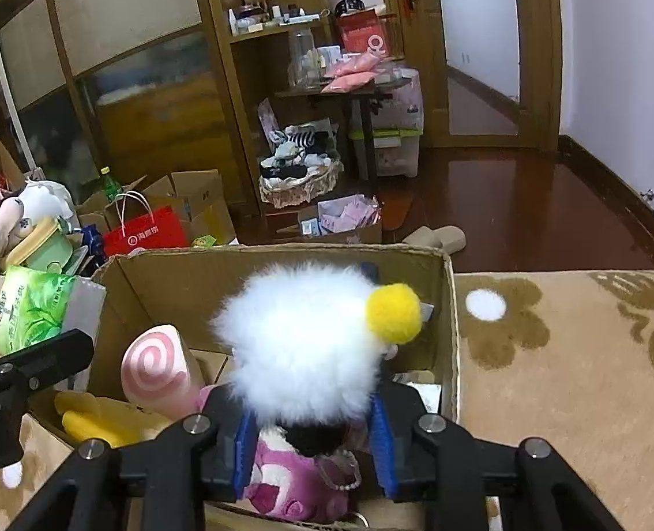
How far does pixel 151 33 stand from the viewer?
92.2 cm

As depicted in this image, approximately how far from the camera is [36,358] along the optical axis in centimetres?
9.8

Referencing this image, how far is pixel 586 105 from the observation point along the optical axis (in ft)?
4.148

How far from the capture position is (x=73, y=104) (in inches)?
42.77

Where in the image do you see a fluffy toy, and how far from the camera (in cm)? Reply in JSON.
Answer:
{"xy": [304, 345], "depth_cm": 8.0}

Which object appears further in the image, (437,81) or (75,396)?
(437,81)

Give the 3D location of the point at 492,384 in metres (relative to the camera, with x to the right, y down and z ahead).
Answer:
(0.116, 0.082, 0.219)

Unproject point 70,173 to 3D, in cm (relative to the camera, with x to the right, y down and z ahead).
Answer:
(-129.3, -47.0, 141.3)

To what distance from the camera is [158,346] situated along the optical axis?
0.226 metres

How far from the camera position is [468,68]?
146.3 centimetres

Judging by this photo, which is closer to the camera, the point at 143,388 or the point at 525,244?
the point at 143,388

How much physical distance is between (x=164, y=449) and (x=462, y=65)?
1.867 metres

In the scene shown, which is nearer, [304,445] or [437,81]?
[304,445]

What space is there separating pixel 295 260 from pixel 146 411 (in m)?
0.129

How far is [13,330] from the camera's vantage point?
12.1 centimetres

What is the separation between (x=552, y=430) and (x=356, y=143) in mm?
1340

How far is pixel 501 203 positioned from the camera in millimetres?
1253

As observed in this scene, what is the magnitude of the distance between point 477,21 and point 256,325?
6.062 feet
